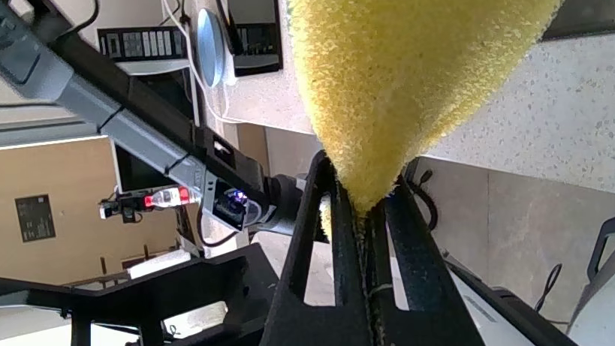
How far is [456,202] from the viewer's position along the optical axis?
1.90 m

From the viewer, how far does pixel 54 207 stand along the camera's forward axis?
3.55 metres

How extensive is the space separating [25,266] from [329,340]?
13.428 feet

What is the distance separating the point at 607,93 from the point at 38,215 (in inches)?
152.81

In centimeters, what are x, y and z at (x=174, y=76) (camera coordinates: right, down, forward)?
(-44.0, -31.8, 159.4)

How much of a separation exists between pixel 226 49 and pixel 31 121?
3.575 ft

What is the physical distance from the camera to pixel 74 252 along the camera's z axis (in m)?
3.67

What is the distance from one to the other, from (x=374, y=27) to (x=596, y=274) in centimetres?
120.9

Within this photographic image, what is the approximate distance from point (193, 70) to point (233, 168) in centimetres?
91.2

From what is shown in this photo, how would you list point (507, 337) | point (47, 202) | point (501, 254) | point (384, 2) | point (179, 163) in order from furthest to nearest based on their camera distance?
point (47, 202) → point (501, 254) → point (179, 163) → point (507, 337) → point (384, 2)

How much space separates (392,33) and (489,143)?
371 millimetres

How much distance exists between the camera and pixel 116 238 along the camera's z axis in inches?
149.36

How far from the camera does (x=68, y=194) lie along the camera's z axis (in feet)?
11.74

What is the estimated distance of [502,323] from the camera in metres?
0.43

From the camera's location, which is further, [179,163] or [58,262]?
[58,262]

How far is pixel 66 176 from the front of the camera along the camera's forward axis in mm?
3552

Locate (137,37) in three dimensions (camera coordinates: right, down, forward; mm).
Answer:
(-519, -411, 1467)

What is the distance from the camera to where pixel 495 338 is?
0.41 metres

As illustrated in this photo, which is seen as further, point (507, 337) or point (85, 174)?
point (85, 174)

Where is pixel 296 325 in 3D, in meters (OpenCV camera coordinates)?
(-0.002, 0.026, 0.081)

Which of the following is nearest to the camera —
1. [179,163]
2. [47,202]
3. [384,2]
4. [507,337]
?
[384,2]

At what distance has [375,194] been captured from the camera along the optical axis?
105mm
